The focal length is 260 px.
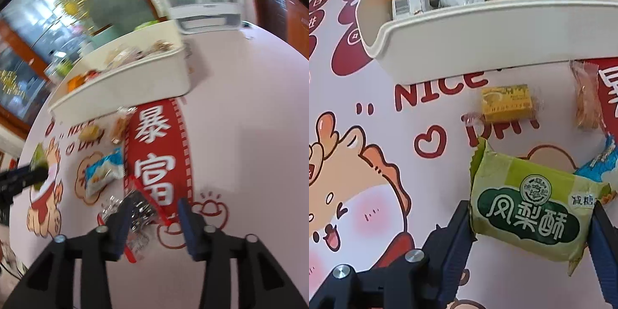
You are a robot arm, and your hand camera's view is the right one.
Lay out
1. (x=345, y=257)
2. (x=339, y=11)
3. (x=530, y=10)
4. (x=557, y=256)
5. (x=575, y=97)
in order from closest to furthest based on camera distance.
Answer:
(x=557, y=256) < (x=530, y=10) < (x=345, y=257) < (x=575, y=97) < (x=339, y=11)

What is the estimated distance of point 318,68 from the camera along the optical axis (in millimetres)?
281

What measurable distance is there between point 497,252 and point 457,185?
0.201 feet

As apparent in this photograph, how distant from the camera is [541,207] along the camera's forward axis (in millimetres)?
106

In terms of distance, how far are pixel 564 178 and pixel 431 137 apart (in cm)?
14.1

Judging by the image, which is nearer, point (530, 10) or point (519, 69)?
point (530, 10)

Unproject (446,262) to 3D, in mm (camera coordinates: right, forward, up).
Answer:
(-7, 83, -37)

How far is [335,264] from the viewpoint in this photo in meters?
0.198

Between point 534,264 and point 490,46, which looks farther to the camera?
point 490,46

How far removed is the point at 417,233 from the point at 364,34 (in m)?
0.165

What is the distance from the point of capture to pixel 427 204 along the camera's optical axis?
0.206m

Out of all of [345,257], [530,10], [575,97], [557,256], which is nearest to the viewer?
[557,256]

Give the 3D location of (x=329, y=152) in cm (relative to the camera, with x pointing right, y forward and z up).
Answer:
(-13.8, 23.6, 0.0)

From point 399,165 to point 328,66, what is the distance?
0.174m

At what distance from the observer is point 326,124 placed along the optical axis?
0.814 ft

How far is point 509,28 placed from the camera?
183 mm

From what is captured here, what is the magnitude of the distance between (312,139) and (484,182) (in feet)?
0.720

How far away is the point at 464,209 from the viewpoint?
0.114 m

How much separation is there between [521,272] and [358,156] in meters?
0.172

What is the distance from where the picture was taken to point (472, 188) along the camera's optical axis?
115 mm

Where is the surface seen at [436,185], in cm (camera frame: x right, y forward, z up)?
(-2.3, 21.0, -2.5)

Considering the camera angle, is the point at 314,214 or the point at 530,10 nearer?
the point at 530,10

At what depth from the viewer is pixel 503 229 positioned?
0.107m
